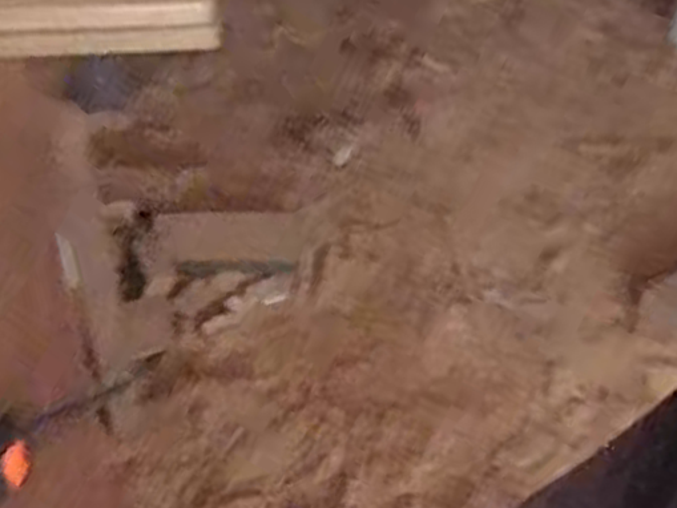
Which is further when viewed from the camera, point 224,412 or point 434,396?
point 434,396

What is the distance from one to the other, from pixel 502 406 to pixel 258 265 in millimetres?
479

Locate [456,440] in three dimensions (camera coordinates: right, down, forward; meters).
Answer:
(0.190, 0.304, 1.624)

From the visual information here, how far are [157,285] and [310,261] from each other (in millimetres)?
286

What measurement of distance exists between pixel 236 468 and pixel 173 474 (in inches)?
3.97

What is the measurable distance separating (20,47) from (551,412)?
3.452 ft

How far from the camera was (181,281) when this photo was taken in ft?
5.618

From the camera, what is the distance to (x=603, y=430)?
5.521 feet

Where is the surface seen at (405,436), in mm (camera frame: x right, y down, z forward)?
(111, 309, 1679)

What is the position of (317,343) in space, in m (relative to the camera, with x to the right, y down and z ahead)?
(-0.038, 0.161, 1.778)

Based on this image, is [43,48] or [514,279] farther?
[514,279]

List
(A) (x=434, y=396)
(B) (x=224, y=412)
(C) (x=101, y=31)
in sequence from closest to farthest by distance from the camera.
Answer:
(C) (x=101, y=31)
(B) (x=224, y=412)
(A) (x=434, y=396)

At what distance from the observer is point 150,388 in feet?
5.109

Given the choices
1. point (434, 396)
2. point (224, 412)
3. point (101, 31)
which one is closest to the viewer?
point (101, 31)

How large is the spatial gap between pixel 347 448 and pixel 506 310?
394 mm

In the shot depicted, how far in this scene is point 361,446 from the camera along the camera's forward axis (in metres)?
1.619

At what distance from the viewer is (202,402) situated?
155.7 cm

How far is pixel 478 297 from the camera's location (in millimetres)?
1848

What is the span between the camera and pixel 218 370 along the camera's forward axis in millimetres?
1642

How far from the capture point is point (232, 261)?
68.28 inches

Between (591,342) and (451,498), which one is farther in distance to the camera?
(591,342)

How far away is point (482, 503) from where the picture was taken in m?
1.577

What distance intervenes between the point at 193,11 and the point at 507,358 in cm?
95.7
